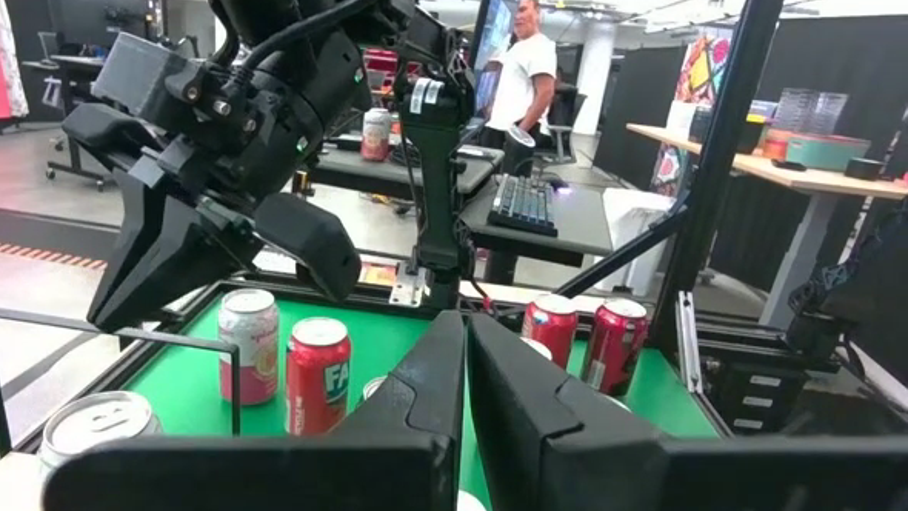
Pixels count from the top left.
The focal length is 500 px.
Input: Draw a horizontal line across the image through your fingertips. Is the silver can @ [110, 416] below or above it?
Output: below
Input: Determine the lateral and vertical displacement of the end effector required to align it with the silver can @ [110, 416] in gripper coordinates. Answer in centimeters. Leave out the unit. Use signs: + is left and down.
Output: 19.7, 14.3
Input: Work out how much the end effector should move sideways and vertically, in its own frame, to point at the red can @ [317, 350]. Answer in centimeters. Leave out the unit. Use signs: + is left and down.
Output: 11.0, 20.3
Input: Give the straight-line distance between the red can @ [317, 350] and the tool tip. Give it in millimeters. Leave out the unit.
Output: 395
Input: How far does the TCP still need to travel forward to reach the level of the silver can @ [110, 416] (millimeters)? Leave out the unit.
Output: 148
